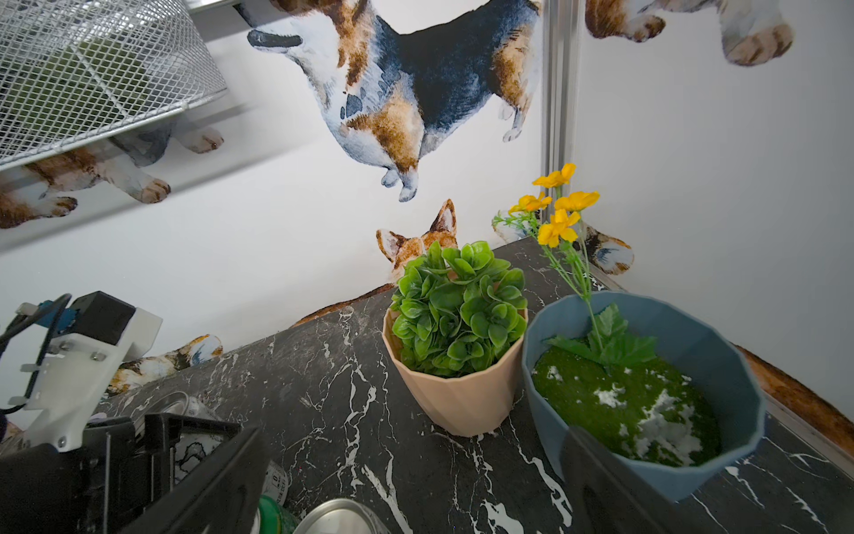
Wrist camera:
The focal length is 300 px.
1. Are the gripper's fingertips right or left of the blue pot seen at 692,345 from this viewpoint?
Left
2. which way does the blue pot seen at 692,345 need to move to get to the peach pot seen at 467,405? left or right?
Left
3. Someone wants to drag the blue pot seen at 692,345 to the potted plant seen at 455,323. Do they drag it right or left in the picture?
Left
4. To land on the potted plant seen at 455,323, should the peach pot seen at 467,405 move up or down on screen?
Up
